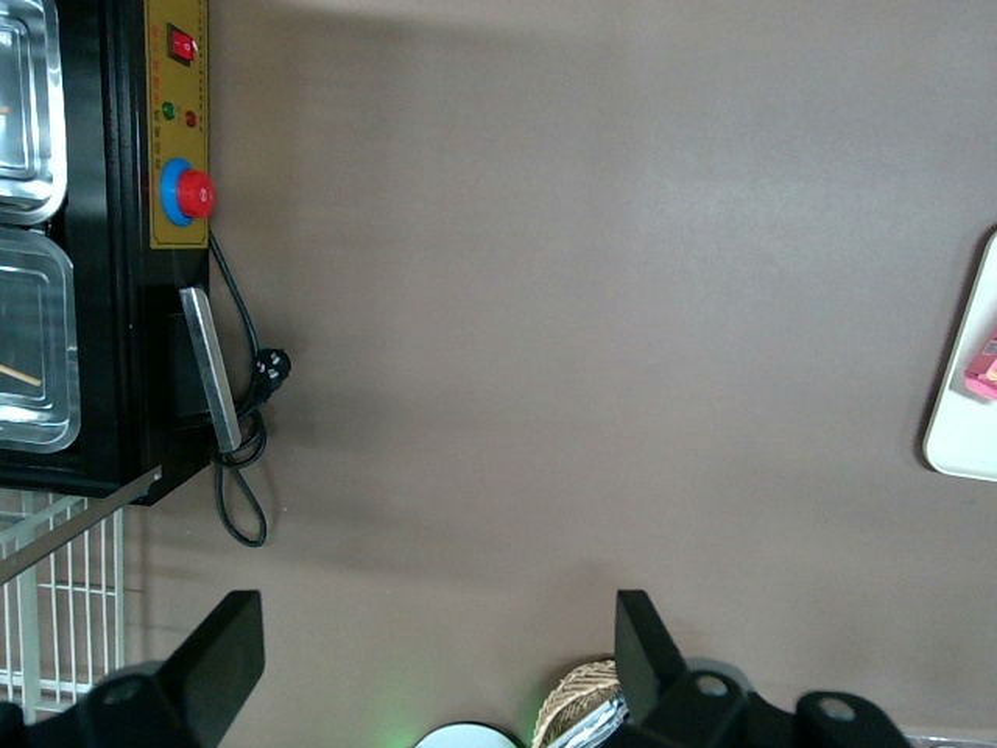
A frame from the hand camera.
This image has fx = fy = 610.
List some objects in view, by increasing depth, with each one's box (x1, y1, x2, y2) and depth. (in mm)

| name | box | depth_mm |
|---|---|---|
| clear plastic container | [0, 228, 79, 453] | 486 |
| white tray | [924, 234, 997, 482] | 603 |
| wicker basket | [531, 659, 620, 748] | 646 |
| white wire rack | [0, 489, 125, 722] | 700 |

